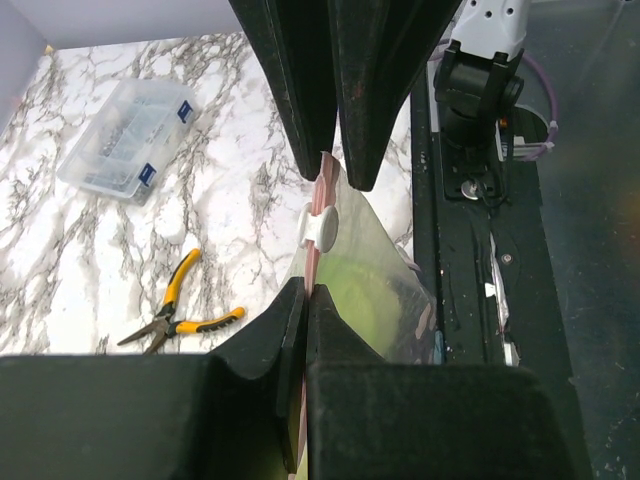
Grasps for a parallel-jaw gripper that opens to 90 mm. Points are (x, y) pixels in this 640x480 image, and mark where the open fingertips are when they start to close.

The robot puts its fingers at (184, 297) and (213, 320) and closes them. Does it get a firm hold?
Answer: No

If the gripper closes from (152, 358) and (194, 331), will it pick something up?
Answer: No

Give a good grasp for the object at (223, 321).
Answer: [[170, 353], [188, 291]]

